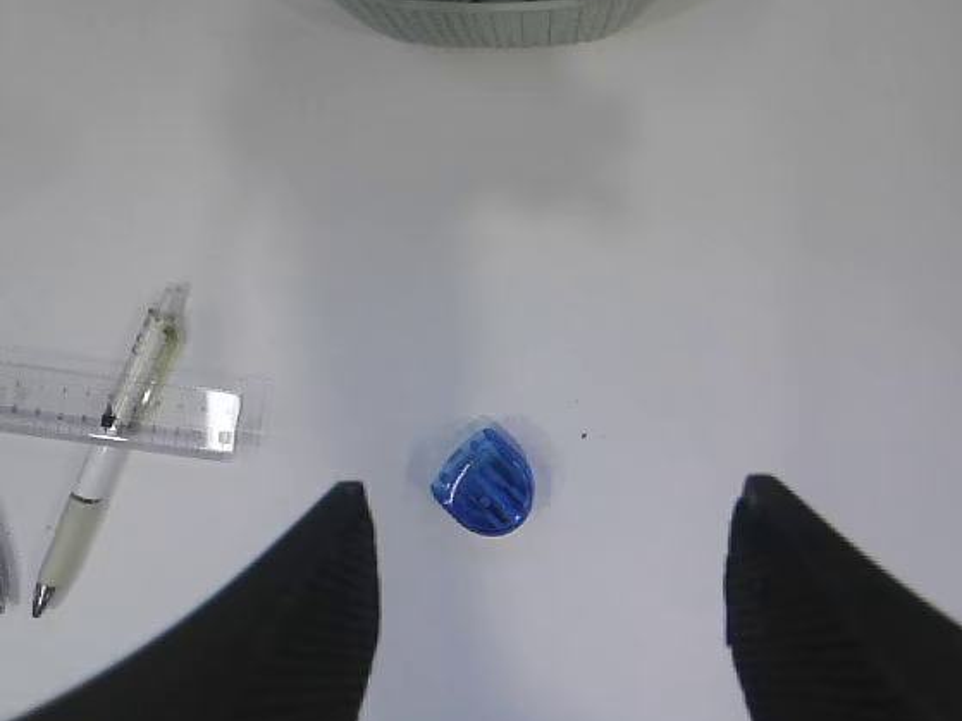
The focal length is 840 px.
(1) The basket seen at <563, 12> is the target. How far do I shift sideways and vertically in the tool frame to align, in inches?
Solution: 0.4 right, then 2.0 up
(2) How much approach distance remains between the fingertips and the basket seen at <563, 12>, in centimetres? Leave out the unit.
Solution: 21.8
